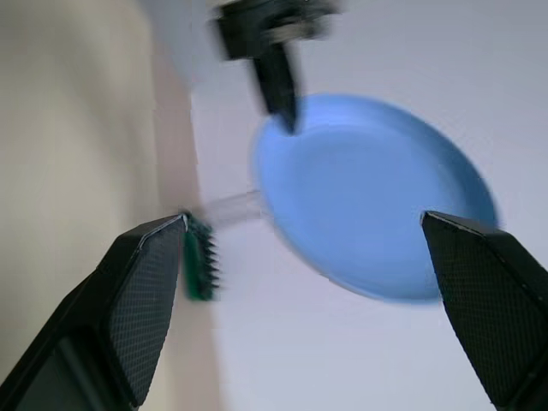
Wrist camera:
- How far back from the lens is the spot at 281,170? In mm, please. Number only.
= 255
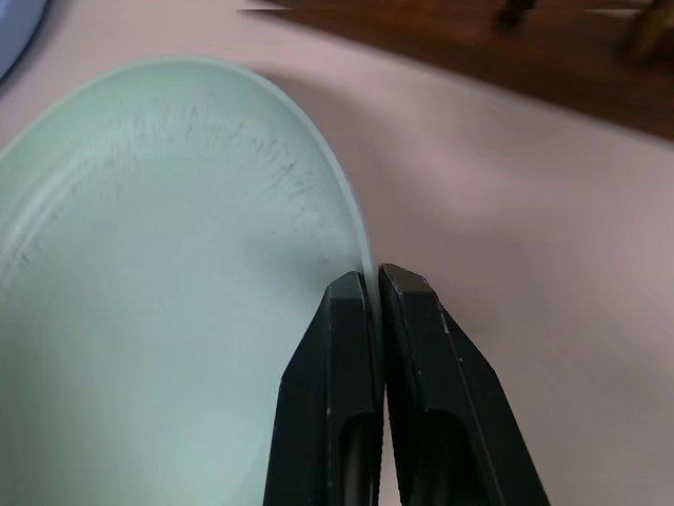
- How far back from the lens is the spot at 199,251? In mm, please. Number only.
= 139
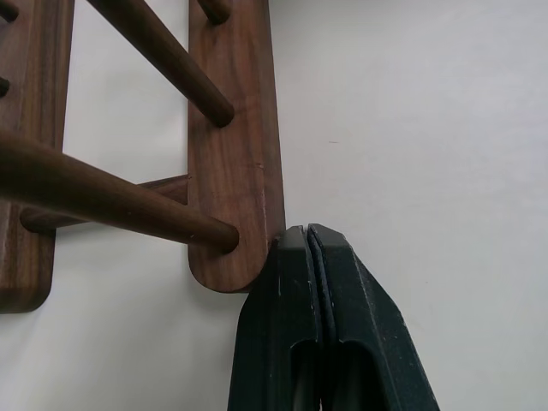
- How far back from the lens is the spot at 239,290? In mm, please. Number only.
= 91
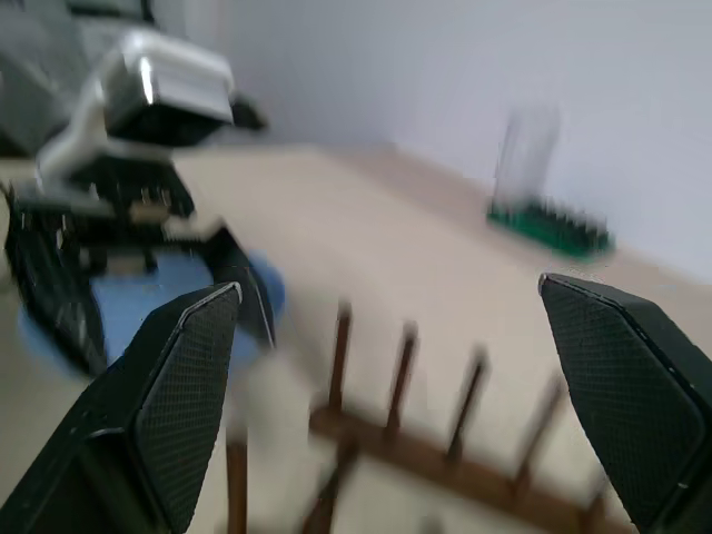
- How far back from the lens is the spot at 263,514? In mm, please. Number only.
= 222
